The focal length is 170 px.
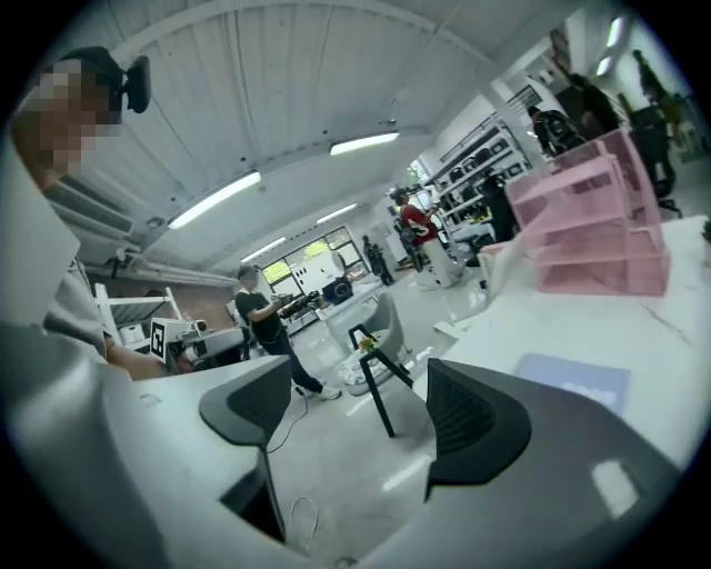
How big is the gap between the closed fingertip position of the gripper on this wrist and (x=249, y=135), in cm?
239.7

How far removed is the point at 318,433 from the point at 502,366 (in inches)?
63.00

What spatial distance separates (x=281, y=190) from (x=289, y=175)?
393 millimetres

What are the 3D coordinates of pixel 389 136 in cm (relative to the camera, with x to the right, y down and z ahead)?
(51.7, -222.8, 215.2)

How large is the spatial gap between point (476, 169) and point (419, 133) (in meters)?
1.394

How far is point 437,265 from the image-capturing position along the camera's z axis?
229.8 centimetres

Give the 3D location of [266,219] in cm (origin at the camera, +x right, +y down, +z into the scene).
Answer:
(-200.1, -131.2, 337.3)

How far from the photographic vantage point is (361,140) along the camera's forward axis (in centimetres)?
199.8

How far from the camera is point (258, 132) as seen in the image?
1397 mm

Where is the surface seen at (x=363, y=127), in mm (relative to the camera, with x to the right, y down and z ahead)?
(121, -2431, 2171)

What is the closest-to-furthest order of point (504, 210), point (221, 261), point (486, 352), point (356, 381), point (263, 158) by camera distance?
point (486, 352)
point (356, 381)
point (504, 210)
point (263, 158)
point (221, 261)

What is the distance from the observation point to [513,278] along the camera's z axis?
0.437 meters

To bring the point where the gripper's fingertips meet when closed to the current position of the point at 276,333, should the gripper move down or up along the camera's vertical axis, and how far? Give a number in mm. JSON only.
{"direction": "down", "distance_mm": 481}

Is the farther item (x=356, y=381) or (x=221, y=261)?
(x=221, y=261)

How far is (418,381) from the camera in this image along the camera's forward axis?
1.070ft

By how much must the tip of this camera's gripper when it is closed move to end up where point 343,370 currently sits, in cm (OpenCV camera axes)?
(-7.6, 56.2, 93.5)

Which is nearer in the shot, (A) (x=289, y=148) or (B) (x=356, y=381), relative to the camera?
(B) (x=356, y=381)

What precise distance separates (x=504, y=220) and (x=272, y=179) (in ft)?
10.219

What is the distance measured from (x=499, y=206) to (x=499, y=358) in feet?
5.120

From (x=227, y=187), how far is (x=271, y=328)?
161.8cm

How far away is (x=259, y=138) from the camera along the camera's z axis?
1479mm

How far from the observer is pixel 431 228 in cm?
219.4

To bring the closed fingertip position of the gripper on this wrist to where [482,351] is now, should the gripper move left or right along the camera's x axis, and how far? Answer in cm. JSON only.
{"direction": "right", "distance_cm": 27.7}

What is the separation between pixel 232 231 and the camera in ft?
9.722

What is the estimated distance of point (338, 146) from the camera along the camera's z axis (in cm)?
190.1

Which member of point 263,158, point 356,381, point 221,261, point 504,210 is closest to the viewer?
point 356,381

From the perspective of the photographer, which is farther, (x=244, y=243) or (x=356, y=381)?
(x=244, y=243)
